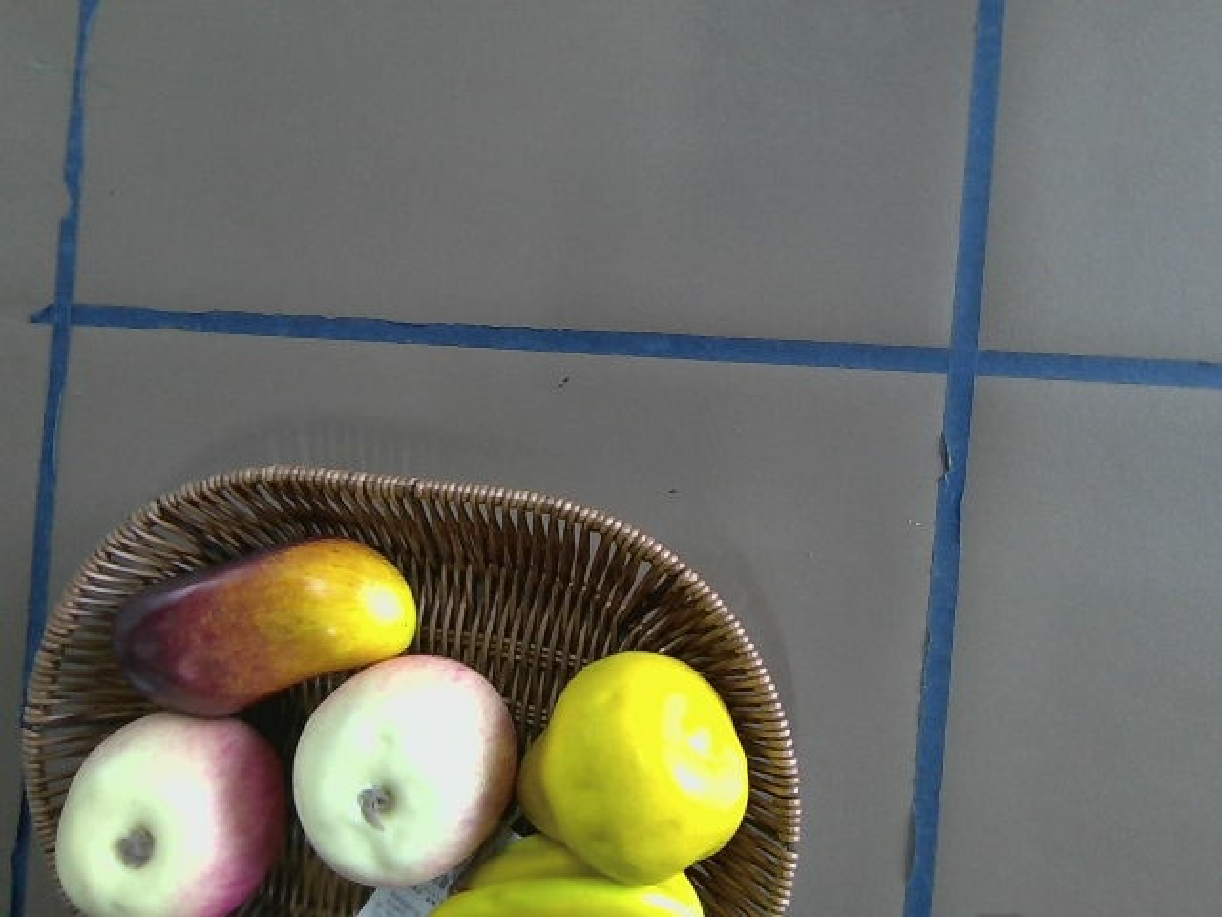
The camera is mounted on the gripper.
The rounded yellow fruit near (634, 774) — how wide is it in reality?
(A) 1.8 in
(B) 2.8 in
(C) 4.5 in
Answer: (B) 2.8 in
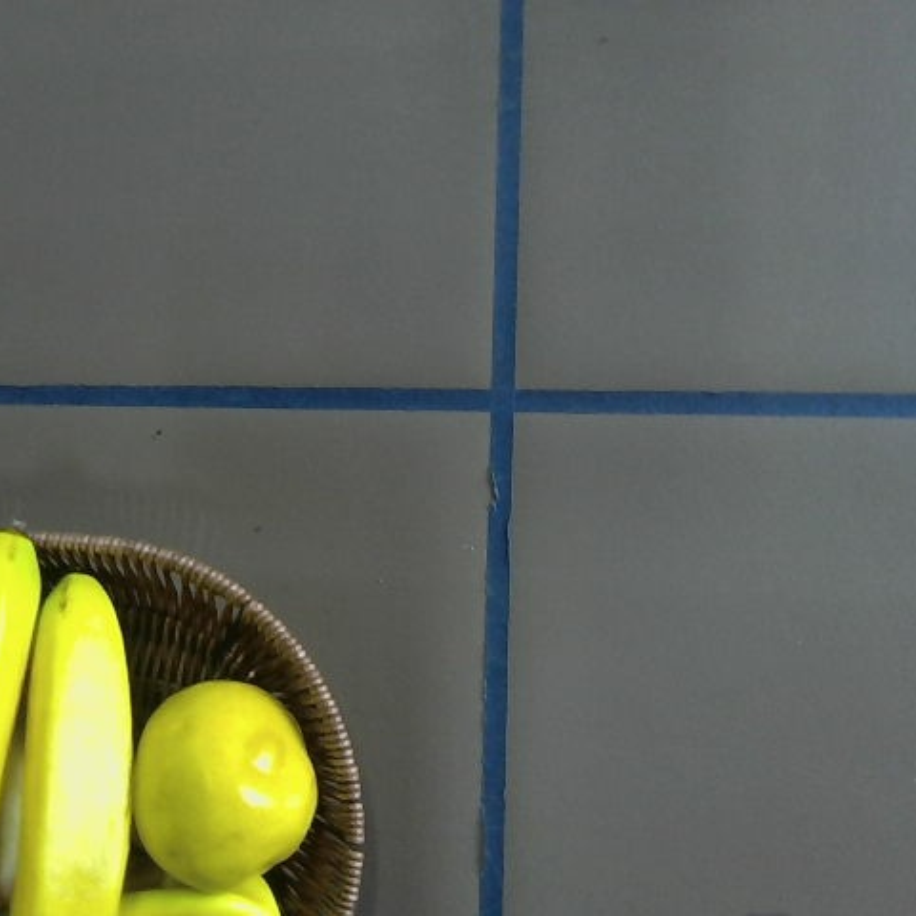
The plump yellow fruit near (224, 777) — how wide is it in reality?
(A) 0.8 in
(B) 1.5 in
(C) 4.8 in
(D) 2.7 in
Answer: (D) 2.7 in
